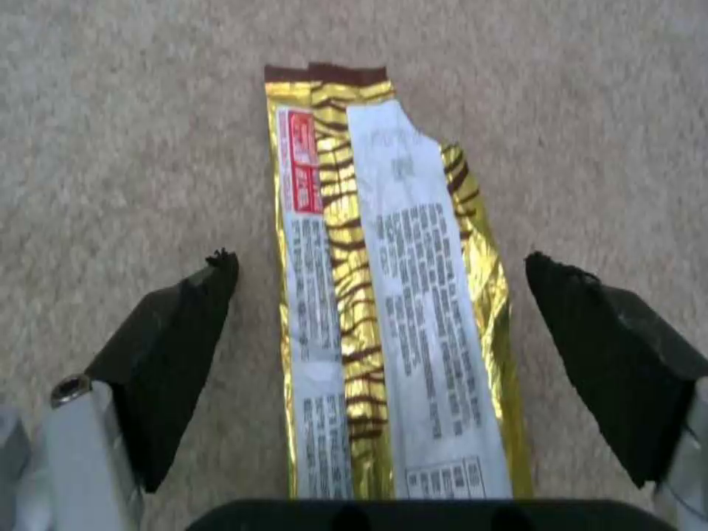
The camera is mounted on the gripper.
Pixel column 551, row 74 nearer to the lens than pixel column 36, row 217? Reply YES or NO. NO
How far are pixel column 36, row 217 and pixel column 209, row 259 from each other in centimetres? 6.2 centimeters
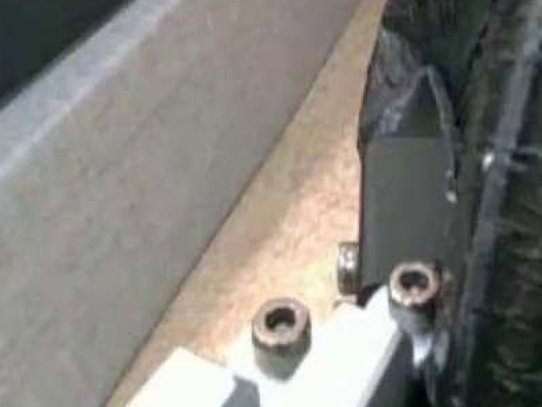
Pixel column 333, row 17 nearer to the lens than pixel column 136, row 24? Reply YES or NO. NO
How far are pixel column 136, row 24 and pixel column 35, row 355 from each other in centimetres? 18.2 centimeters
